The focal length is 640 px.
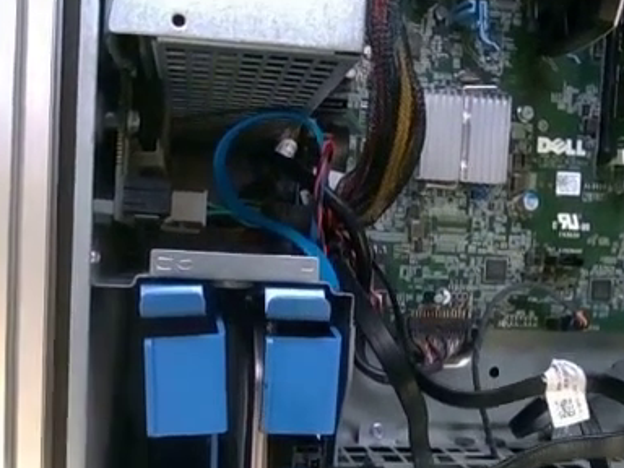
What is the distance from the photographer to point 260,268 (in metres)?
0.17

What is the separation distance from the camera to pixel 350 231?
0.759 ft

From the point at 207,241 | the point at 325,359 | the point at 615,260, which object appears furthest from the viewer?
the point at 615,260

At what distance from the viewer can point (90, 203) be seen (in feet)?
0.49

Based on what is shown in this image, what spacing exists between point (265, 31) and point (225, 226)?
0.09 m

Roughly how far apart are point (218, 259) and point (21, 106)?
195 millimetres

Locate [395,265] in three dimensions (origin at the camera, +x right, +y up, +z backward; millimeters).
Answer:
(40, -16, -314)

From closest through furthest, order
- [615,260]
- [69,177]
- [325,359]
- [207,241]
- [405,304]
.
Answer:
[69,177], [325,359], [207,241], [405,304], [615,260]

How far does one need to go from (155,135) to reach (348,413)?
0.610ft

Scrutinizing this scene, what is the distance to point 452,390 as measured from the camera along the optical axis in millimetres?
315

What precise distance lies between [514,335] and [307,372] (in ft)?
0.66

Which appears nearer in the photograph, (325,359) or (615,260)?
(325,359)

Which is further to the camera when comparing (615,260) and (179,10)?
(615,260)

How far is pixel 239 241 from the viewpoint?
230 millimetres

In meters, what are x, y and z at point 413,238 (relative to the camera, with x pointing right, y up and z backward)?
(0.048, -0.002, -0.314)

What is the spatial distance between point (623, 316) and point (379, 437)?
141mm

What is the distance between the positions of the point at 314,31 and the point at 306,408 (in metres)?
0.10

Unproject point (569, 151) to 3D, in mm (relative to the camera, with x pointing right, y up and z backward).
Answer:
(127, 40, -332)

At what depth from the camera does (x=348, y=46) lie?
16.3cm

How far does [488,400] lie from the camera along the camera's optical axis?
321mm

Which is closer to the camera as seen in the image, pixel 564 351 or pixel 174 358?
pixel 174 358

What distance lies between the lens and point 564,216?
1.087ft

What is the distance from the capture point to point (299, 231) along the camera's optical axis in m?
0.23
